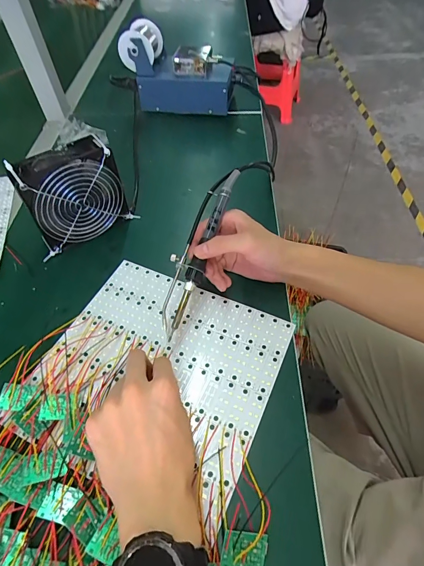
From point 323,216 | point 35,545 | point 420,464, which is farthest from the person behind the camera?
point 323,216

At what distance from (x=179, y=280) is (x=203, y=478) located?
0.223 metres

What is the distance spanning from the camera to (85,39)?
1415 millimetres

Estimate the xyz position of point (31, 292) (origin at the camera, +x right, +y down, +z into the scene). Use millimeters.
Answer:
(-231, 13, 433)

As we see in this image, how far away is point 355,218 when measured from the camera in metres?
1.613

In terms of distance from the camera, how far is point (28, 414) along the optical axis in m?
0.326

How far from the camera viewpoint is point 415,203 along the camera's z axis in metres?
1.675

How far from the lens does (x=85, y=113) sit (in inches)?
28.42

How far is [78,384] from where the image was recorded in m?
0.349

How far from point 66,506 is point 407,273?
397mm

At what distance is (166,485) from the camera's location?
244mm

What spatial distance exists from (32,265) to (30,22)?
0.433 metres

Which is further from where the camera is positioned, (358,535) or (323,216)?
(323,216)

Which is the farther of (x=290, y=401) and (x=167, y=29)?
(x=167, y=29)

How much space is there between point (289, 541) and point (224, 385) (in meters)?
0.139

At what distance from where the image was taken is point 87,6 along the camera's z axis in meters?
1.270

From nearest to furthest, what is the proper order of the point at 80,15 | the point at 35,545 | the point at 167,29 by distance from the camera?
the point at 35,545, the point at 167,29, the point at 80,15

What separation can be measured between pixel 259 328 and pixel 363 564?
269 millimetres

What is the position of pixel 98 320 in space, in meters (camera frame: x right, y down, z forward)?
(-0.135, 0.044, 0.403)

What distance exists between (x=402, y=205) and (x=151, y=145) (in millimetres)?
1493

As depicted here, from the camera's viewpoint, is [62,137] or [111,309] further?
[62,137]

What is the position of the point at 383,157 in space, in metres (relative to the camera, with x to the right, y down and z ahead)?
(0.980, -0.716, 1.942)

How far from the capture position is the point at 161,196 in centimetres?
54.4
